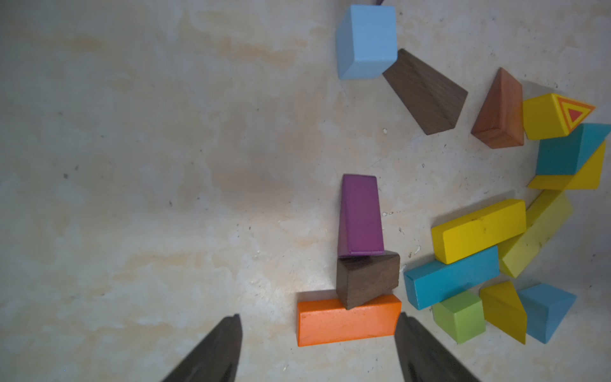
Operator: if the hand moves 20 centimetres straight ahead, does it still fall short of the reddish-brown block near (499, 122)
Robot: no
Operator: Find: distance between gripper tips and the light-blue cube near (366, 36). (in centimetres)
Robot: approx. 15 centimetres
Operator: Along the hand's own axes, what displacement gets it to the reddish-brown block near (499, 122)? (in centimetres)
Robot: 15 centimetres to the right, 6 centimetres up and 11 centimetres forward
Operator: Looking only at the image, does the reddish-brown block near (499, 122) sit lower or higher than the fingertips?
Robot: higher
